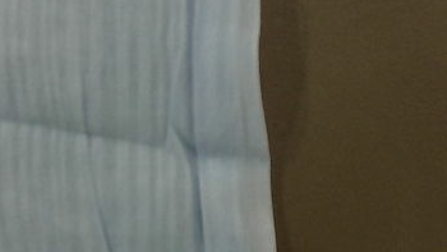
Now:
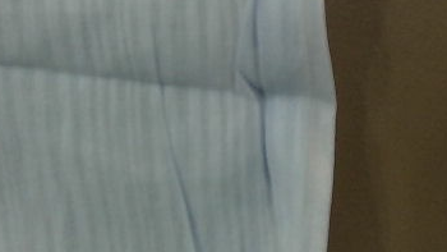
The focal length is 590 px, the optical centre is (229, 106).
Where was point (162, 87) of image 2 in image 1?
[89, 137]
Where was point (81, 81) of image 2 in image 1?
[3, 127]
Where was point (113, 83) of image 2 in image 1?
[37, 131]
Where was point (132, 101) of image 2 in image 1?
[56, 149]
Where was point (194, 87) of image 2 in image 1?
[122, 137]
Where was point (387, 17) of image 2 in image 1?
[326, 69]
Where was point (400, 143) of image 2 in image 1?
[337, 201]
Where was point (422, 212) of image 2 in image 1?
out of view
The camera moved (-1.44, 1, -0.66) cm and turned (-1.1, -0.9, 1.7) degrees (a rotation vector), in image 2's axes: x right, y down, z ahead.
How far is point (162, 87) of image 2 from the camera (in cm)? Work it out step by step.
Match in image 1: (89, 137)
Lens distortion: small
Without the rotation = (89, 137) rotated by (1.1, 0.9, -1.7) degrees = (100, 130)
Disparity in x = 100 - 162 = -62 px
Pixels from centre = 100 - 229 = -129 px
Depth = (focal length * move right - pixels from centre * move ahead) / disparity = (590 * (-1.44) - (-129) * (-0.66)) / (-62) = (-849.6 - 85.14) / (-62) = -934.74 / (-62) = 15.1 cm
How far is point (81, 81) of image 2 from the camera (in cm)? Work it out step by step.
Match in image 1: (3, 127)
Lens distortion: small
Without the rotation = (3, 127) rotated by (1.1, 0.9, -1.7) degrees = (14, 122)
Disparity in x = 14 - 81 = -67 px
Pixels from centre = 14 - 229 = -215 px
Depth = (focal length * move right - pixels from centre * move ahead) / disparity = (590 * (-1.44) - (-215) * (-0.66)) / (-67) = (-849.6 - 141.9) / (-67) = -991.5 / (-67) = 14.8 cm
